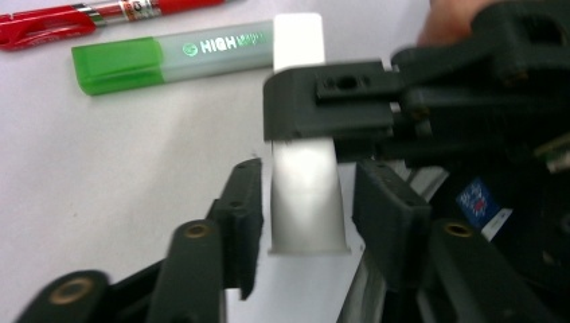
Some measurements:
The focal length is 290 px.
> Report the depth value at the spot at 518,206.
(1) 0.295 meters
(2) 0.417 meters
1
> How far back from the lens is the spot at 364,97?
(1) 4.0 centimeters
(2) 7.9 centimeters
2
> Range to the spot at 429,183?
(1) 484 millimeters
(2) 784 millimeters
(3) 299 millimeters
3
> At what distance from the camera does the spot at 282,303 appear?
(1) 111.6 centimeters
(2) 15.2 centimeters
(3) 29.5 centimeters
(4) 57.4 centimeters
2
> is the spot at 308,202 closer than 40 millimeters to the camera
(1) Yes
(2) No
2
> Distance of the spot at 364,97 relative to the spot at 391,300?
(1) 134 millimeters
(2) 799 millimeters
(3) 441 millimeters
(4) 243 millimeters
1
